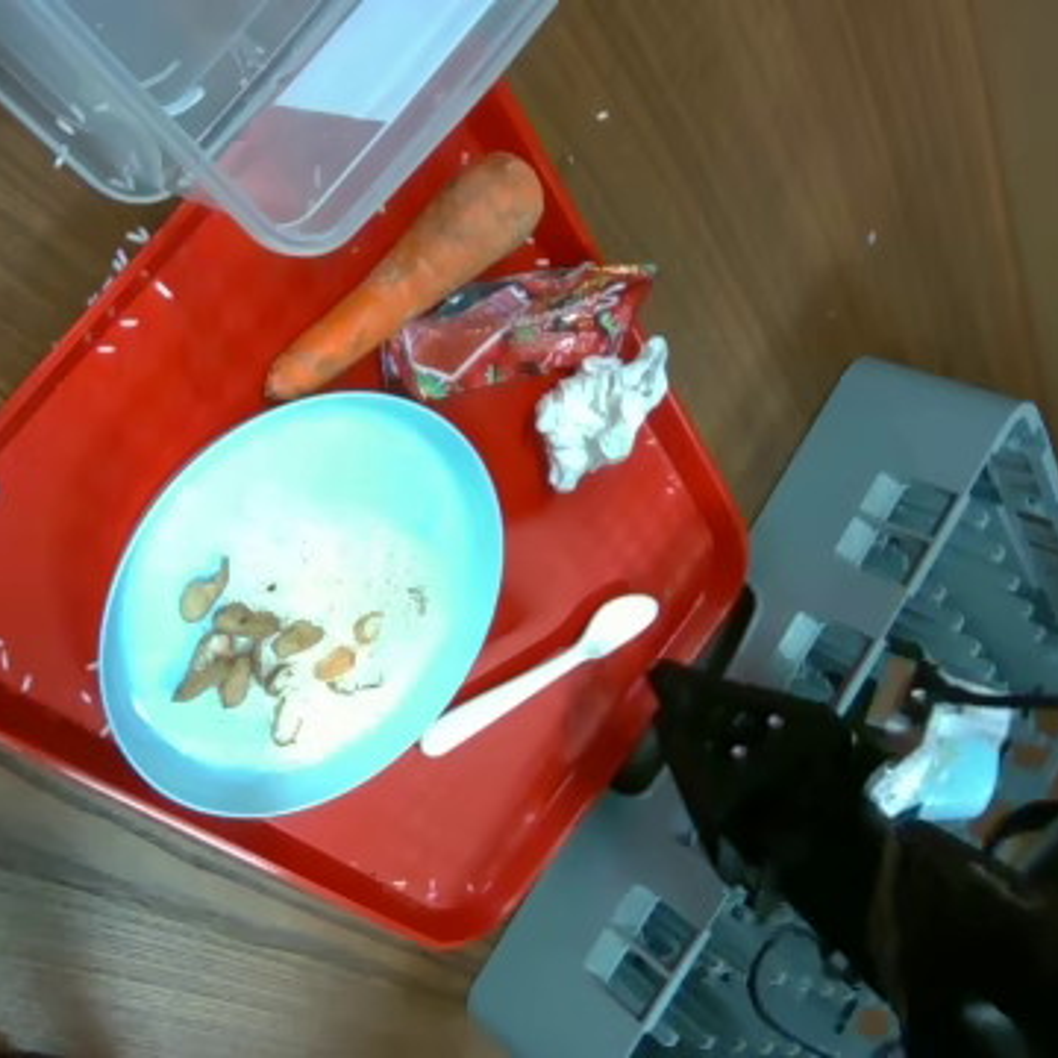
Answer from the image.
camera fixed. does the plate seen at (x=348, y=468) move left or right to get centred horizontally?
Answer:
right
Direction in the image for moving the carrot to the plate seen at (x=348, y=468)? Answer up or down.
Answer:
down
